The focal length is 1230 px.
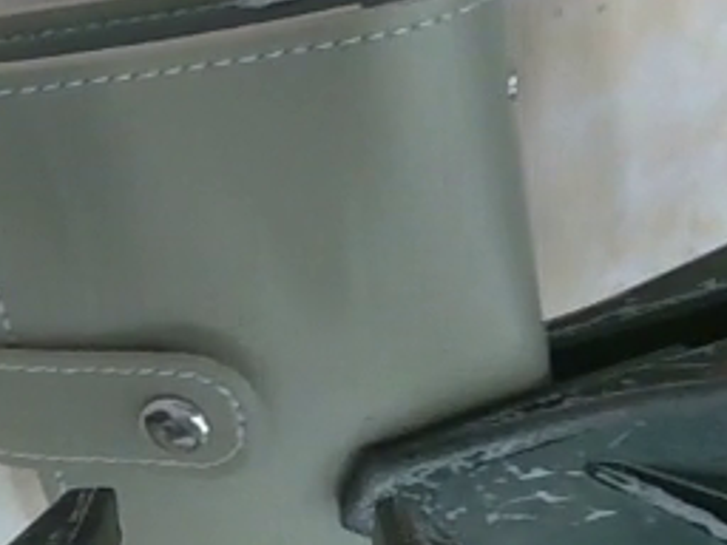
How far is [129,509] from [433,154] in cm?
7.1

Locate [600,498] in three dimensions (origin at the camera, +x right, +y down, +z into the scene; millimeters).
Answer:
(33, 32, 176)

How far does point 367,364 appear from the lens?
0.17 m

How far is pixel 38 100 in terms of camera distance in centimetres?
15.1

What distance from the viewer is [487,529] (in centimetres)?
17.8

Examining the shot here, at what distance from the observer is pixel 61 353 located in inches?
6.59

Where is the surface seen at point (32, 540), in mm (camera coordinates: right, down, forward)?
(-33, 27, 119)

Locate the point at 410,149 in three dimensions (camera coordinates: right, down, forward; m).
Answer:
(0.005, -0.015, 0.153)

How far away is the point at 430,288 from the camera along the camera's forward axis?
16.3 cm

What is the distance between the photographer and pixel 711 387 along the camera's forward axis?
6.61 inches

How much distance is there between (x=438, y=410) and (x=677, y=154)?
0.15 meters

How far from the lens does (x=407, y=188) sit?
15.6 centimetres

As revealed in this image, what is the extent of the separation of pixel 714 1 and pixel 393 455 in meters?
0.17

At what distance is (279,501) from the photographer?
17.8 centimetres

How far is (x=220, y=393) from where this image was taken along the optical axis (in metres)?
0.17

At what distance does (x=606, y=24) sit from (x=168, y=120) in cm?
15.2
